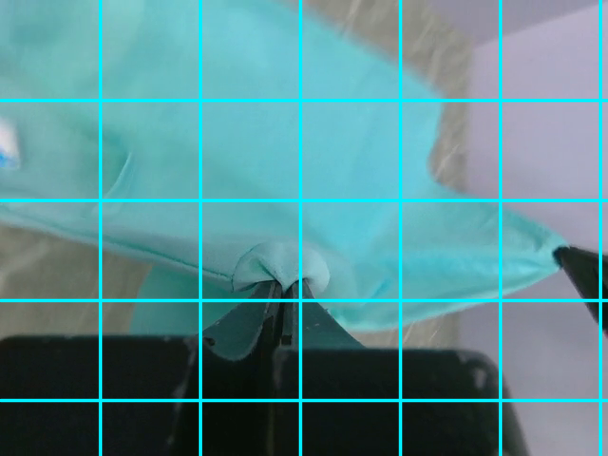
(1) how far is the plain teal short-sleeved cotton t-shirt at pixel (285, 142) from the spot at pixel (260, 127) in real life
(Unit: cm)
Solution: 3.4 cm
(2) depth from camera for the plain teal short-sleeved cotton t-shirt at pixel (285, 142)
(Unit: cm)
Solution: 40.7 cm
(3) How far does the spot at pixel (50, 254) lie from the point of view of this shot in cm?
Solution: 28.0 cm
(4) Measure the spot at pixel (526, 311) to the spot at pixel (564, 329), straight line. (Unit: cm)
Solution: 6.4 cm
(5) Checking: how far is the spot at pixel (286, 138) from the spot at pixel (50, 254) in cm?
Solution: 24.8 cm
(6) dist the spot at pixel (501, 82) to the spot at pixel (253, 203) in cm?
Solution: 60.7 cm
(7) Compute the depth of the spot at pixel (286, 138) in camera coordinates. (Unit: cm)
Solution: 40.9 cm
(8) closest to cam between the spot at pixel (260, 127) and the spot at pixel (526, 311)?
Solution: the spot at pixel (260, 127)
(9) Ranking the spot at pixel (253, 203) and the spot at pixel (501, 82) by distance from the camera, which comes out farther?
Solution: the spot at pixel (501, 82)
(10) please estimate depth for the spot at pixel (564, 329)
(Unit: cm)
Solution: 62.7 cm
